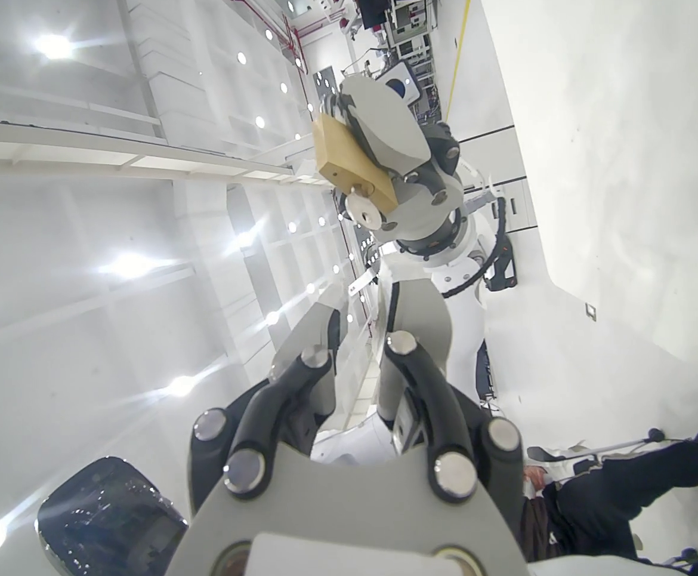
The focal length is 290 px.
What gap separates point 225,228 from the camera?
414.8cm

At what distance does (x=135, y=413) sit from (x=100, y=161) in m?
2.79

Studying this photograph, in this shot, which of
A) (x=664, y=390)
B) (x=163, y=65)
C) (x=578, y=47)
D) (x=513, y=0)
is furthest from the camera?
(x=163, y=65)

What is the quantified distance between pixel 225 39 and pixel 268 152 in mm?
1998

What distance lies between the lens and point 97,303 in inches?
114.15

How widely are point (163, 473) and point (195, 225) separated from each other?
10.420 feet

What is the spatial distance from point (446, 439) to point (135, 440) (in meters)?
4.36

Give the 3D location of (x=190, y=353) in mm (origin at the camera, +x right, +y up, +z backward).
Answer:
(-2087, -879, -3797)

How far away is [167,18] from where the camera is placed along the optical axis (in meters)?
3.45

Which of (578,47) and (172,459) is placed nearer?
(578,47)

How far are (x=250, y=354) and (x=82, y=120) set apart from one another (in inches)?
139.20

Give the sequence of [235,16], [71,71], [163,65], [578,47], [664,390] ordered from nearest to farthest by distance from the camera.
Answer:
[578,47] → [664,390] → [71,71] → [163,65] → [235,16]

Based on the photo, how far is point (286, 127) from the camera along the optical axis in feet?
18.04

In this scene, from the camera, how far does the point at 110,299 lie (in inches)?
118.61

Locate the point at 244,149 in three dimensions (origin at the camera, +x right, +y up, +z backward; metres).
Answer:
(-1.623, 2.240, -4.456)

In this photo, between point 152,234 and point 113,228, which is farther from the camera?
point 152,234

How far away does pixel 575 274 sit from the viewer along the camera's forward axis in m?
0.45

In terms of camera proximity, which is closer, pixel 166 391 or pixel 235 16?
pixel 166 391

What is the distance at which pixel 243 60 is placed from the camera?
4.67 m

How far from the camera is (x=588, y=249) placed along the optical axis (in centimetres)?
38.9

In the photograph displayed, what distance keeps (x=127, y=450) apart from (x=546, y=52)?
14.670 feet

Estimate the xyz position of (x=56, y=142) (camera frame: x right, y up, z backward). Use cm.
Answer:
(-255.3, 126.4, -221.9)

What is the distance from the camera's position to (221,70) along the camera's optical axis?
422.7 cm
